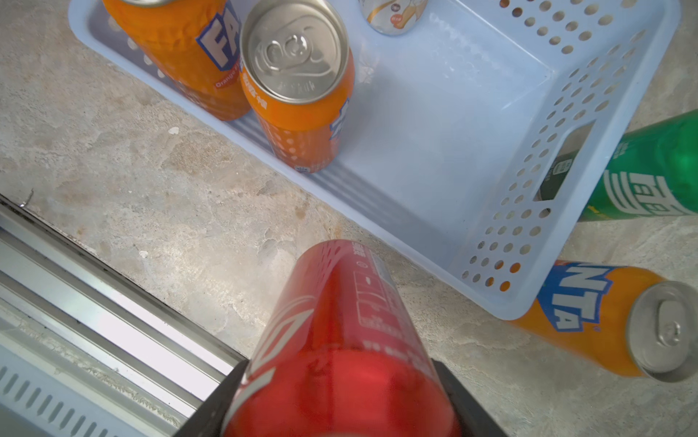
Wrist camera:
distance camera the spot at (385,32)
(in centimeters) 24.0cm
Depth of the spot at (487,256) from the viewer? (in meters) 0.212m
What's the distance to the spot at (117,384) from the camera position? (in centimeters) 22.6cm
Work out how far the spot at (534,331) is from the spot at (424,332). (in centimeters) 8.9cm
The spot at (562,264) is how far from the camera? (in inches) 7.4in
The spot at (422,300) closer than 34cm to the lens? yep
